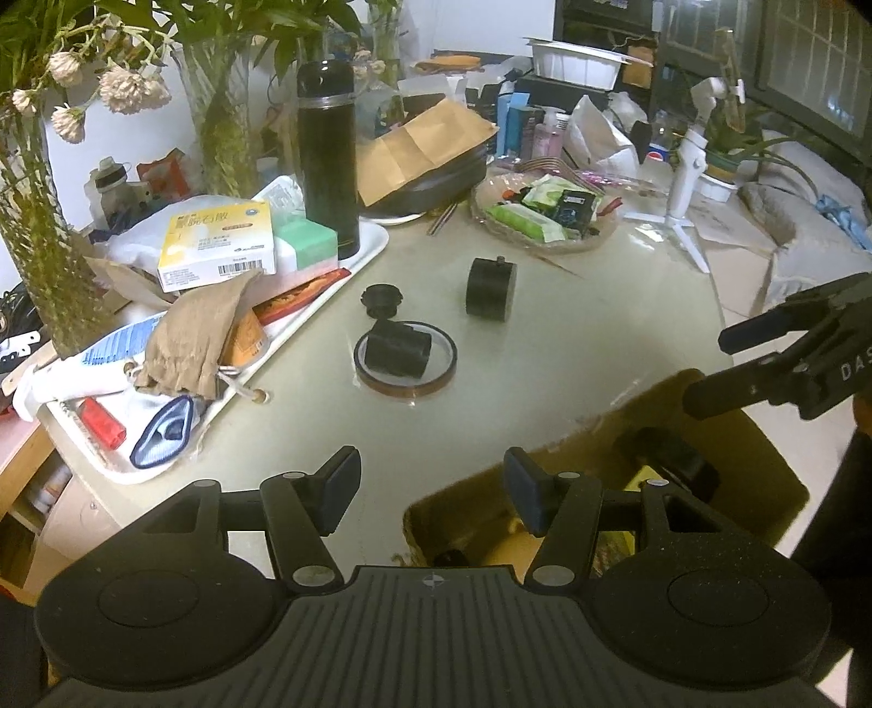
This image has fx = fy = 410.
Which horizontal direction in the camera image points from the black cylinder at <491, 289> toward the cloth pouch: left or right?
left
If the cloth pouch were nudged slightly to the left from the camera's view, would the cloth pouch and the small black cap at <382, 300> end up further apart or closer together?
further apart
